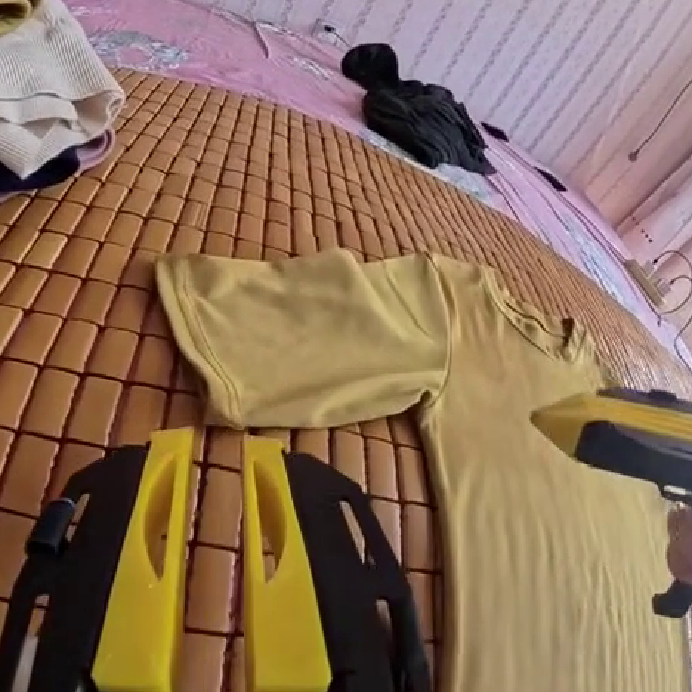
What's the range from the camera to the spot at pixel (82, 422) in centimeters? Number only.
15.8
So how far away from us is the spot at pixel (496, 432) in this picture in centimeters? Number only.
30.3
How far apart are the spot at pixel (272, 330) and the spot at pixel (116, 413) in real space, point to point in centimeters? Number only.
11.0
